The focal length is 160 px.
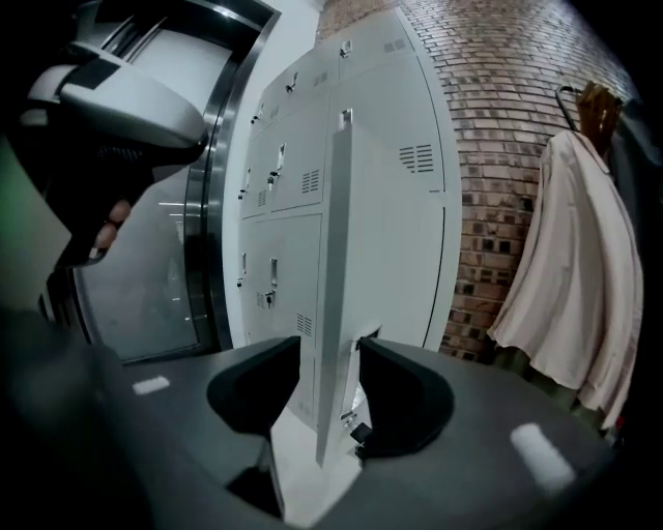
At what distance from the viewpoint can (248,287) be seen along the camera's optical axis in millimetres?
723

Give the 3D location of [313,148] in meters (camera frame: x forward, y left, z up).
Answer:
(0.413, 0.055, 0.348)

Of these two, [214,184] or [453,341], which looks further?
[214,184]

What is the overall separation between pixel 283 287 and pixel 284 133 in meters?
0.599

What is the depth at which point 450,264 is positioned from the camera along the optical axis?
236 mm

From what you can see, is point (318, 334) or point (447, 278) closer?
point (447, 278)

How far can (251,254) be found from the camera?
67.7cm

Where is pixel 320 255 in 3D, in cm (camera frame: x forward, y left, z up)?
(42.0, 2.9, 2.0)

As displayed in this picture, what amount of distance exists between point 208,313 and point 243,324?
0.238m

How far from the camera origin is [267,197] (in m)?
0.572

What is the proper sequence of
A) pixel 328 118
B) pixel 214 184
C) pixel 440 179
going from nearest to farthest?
pixel 440 179 → pixel 328 118 → pixel 214 184

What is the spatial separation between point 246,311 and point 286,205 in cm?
61.3

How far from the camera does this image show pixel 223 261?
0.715m

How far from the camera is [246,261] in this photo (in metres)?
0.720

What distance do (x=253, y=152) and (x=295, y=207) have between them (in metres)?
0.519

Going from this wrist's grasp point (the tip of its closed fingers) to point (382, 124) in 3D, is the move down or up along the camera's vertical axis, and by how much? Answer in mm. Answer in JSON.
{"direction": "up", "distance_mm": 371}

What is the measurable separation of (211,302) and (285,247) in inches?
21.63

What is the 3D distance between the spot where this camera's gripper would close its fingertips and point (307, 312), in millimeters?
379

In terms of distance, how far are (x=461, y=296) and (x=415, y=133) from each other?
62.0 cm

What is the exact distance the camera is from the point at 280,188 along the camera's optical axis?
1.701 feet

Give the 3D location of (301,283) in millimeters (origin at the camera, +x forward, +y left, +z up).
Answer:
(473, 91, -63)

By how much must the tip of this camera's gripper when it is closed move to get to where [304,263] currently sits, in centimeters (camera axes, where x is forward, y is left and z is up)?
(35.5, 7.5, 5.1)

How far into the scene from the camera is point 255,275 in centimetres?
66.4

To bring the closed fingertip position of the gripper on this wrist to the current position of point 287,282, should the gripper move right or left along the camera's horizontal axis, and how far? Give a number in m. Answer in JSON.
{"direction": "left", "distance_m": 0.142}

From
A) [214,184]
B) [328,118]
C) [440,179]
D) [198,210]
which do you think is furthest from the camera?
[198,210]

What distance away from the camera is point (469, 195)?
0.482 m

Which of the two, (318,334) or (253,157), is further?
(253,157)
